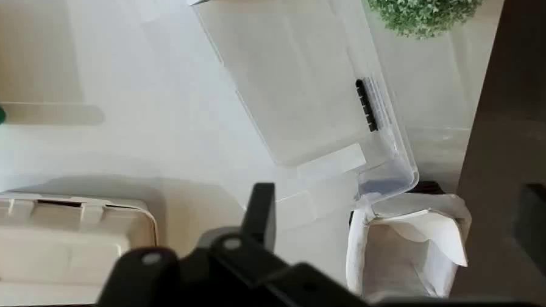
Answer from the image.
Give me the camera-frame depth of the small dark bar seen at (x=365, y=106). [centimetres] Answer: 55.5 centimetres
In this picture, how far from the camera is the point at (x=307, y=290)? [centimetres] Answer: 9.0 centimetres
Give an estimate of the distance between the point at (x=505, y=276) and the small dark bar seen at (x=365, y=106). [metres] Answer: 1.394 metres
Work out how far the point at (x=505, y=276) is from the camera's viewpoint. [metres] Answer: 1.607 metres
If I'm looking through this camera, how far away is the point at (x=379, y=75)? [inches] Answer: 21.4 inches
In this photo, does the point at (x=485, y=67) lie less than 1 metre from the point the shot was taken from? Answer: yes
